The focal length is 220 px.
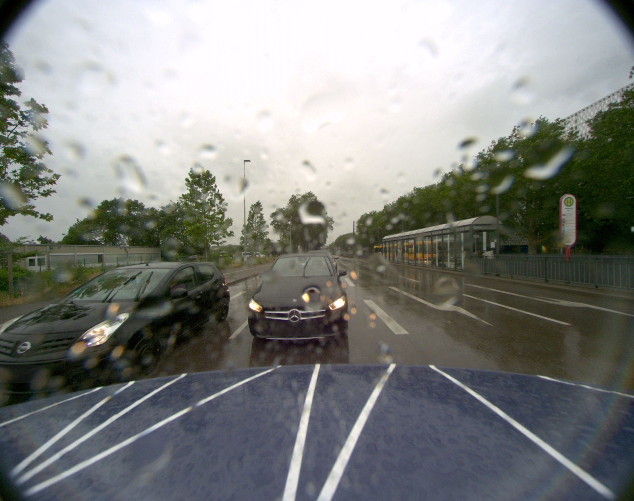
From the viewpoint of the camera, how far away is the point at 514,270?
9.45 metres

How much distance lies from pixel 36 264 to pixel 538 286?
180 feet

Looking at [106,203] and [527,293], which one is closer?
[527,293]

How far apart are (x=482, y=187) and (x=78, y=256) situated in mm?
66667

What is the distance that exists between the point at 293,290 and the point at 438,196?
149 feet

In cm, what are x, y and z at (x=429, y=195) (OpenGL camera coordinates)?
(2158, 1105, -4299)

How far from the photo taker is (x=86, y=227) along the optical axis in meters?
53.9

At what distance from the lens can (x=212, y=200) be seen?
1952 centimetres

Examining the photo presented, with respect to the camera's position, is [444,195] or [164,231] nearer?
[444,195]

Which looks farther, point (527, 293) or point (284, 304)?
point (527, 293)

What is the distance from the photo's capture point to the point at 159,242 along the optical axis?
6113 centimetres

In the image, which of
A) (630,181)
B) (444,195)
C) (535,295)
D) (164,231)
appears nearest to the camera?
(535,295)

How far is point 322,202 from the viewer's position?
62.6 m

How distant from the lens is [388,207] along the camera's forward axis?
6530 cm

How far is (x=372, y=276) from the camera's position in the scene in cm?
1393

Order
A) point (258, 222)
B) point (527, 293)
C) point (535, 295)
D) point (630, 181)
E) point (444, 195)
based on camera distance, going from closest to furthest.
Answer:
point (527, 293)
point (535, 295)
point (630, 181)
point (258, 222)
point (444, 195)

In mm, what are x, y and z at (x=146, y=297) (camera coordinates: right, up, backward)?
(-3342, -869, -4327)

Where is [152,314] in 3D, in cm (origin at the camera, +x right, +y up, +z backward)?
(-234, -87, -315)

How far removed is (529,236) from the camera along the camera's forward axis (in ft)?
113

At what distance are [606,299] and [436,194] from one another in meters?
40.9

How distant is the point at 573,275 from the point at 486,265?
3727mm

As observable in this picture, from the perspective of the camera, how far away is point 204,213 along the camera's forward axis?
18571mm

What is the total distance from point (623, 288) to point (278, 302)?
9.30 meters
